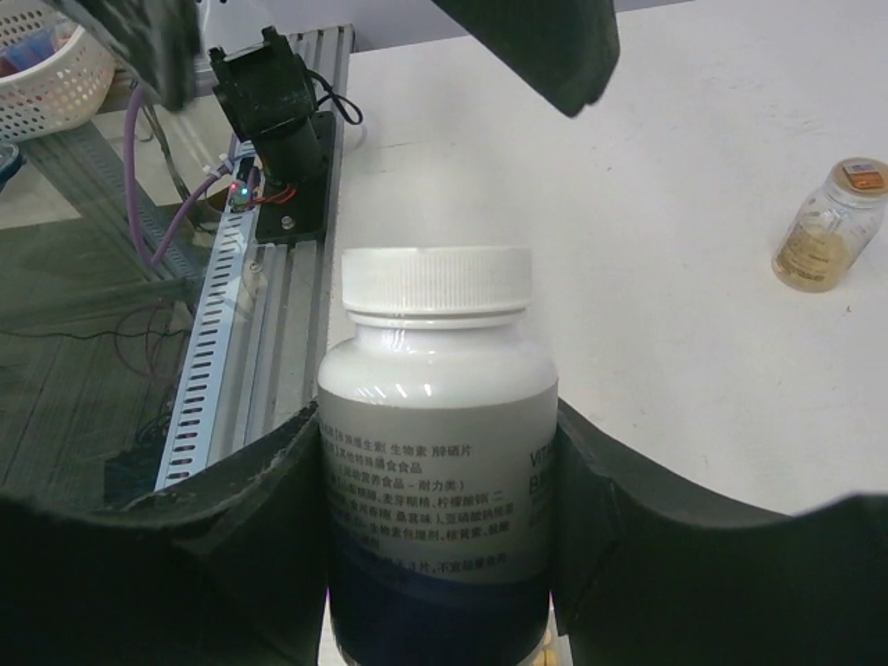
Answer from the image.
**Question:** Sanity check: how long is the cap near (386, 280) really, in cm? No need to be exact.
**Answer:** 4 cm

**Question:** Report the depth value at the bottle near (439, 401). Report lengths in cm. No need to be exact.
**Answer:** 9 cm

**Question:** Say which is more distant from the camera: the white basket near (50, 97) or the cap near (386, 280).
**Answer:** the white basket

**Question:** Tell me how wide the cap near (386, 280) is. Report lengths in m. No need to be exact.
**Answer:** 0.01 m

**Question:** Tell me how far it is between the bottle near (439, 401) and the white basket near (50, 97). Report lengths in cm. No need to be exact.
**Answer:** 79 cm

